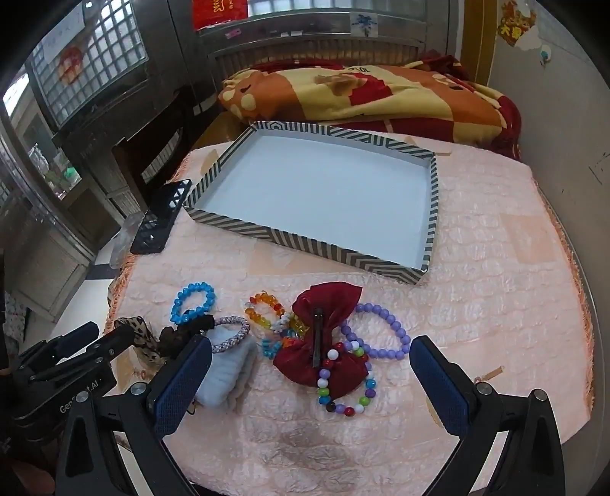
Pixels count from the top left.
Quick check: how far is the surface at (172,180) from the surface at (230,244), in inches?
9.3 in
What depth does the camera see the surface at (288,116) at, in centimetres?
37.3 cm
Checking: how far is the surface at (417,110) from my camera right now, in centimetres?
32.3 cm
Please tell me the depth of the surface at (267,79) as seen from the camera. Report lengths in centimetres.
36.6 cm
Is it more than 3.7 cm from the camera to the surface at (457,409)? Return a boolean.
true
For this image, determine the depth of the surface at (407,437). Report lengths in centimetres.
16.7 cm
